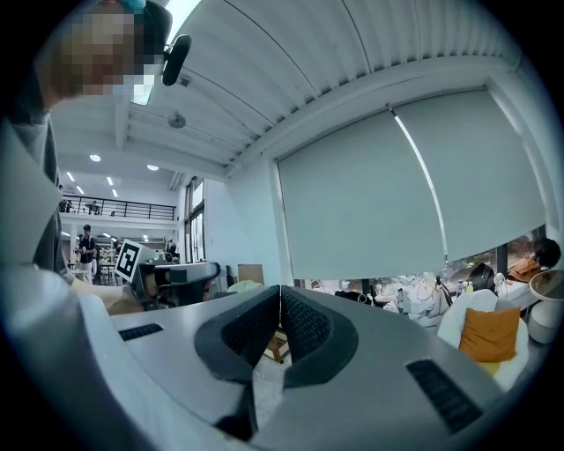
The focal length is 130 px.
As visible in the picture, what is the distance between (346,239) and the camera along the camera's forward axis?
52.28 inches

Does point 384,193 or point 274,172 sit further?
point 274,172

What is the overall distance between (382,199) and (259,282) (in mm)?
1844

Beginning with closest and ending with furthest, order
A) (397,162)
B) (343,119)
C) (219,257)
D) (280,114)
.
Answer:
(397,162) → (343,119) → (280,114) → (219,257)

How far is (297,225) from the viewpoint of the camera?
5.618ft

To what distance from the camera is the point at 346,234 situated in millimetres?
1330

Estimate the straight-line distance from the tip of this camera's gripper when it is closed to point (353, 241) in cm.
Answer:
139.1

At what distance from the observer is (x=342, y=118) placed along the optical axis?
50.21 inches

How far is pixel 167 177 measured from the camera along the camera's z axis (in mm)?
5051

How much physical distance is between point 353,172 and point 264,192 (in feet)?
3.79

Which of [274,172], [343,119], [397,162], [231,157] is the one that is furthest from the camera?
[231,157]

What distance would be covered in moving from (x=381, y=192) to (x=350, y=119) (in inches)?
38.45

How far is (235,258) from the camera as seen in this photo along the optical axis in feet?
7.21

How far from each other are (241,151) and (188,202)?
193.96 inches

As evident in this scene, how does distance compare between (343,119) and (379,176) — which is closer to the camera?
(379,176)

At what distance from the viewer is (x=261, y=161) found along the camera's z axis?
191.1 cm

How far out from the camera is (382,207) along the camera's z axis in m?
1.12

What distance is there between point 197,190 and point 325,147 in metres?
4.93

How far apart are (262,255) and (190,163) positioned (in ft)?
6.36

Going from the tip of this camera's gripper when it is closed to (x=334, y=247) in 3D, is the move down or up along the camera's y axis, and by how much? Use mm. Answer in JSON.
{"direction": "down", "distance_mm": 206}

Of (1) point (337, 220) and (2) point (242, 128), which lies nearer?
(1) point (337, 220)

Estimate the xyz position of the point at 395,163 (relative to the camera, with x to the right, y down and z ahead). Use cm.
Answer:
(110.8, -60.9, 102.4)

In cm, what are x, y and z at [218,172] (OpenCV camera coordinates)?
(-123.2, -98.8, 226.4)

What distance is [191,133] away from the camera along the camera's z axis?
143.1 centimetres

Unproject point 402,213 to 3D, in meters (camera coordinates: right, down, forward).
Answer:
(1.108, -0.103, 1.000)

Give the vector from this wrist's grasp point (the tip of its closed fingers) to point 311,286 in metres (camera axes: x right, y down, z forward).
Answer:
(0.407, 0.841, 1.684)

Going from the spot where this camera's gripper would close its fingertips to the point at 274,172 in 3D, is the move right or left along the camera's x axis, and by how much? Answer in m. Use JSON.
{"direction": "left", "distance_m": 0.128}
